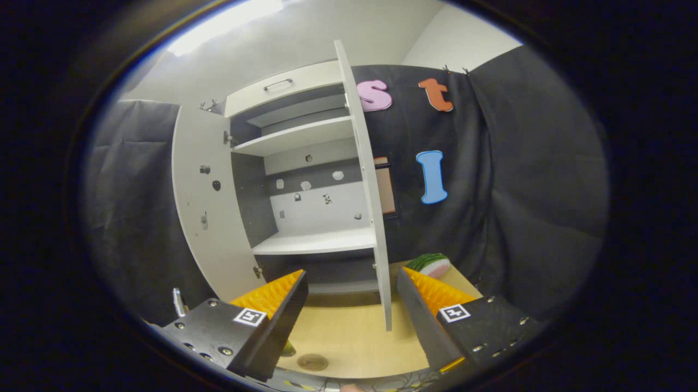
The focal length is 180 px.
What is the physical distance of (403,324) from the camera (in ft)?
1.630

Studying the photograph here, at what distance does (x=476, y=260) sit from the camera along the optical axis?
95.5 centimetres

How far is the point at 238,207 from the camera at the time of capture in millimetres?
570

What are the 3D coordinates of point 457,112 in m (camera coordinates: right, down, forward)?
(0.638, -0.594, 0.772)

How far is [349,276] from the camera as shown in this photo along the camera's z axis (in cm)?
77.1

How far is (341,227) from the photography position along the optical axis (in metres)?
0.851

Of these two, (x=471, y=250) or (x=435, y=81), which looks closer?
(x=435, y=81)

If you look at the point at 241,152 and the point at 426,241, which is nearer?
the point at 241,152

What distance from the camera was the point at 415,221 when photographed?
0.924 meters

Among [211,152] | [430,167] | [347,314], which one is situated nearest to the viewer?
[211,152]

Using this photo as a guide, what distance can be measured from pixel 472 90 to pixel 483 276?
1.479 meters

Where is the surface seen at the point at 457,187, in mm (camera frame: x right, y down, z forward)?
(617, -82, 863)

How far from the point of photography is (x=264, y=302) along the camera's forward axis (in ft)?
0.274

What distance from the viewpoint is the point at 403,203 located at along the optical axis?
0.903 meters

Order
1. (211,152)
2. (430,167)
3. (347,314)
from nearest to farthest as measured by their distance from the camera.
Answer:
(211,152)
(347,314)
(430,167)

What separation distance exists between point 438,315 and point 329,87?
71.7 cm

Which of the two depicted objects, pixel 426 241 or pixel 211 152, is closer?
pixel 211 152

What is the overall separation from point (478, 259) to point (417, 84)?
1.382 metres

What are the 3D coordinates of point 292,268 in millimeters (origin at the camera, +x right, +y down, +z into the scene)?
(-331, 445, 889)

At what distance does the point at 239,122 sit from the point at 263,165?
0.986 ft

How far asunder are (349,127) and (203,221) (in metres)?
0.621

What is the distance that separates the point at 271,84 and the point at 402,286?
0.773 metres

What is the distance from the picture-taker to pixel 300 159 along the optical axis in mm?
825
